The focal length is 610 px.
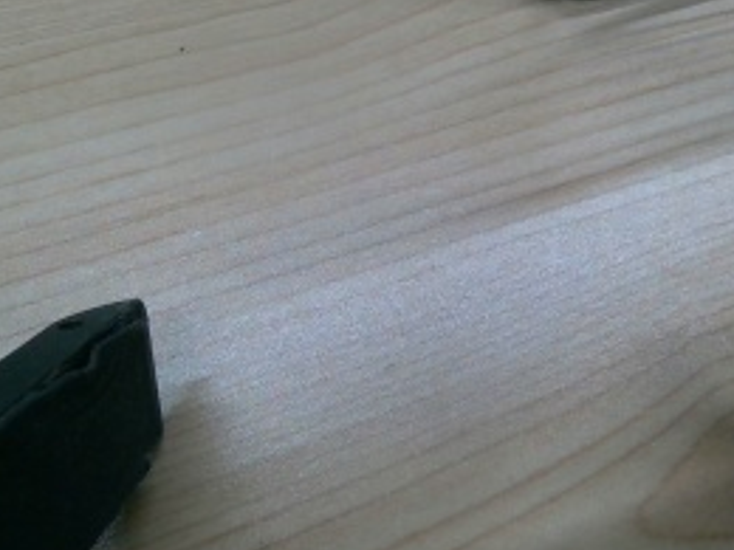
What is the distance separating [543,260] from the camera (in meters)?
0.114

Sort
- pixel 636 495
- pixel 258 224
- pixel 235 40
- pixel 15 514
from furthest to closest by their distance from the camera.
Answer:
pixel 235 40
pixel 258 224
pixel 636 495
pixel 15 514

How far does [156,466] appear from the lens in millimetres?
101

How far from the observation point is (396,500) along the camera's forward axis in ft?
0.317

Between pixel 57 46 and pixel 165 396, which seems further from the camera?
pixel 57 46

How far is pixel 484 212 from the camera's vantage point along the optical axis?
11.9 cm

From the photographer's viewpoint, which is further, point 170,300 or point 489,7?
point 489,7

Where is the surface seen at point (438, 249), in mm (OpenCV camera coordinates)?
(14, -5, 116)

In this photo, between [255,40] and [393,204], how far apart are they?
0.054 meters

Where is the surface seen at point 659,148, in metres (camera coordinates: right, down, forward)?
(0.060, -0.026, 0.124)

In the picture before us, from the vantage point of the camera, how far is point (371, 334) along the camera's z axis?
0.358 ft

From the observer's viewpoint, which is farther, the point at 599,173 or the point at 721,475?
the point at 599,173

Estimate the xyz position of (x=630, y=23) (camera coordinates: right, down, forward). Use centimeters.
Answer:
(6.1, -5.8, 14.0)

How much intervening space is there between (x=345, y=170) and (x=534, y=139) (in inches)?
1.57

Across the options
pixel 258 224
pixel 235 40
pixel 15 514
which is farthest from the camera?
pixel 235 40

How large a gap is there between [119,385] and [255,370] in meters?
0.031

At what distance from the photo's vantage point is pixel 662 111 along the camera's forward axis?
0.128 meters

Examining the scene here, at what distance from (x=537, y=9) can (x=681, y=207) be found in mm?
59

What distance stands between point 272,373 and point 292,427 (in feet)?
0.033

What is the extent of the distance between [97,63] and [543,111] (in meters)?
0.099

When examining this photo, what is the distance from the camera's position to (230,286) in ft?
0.375

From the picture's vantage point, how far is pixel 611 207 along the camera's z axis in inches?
4.67

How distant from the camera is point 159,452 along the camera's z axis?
102 millimetres
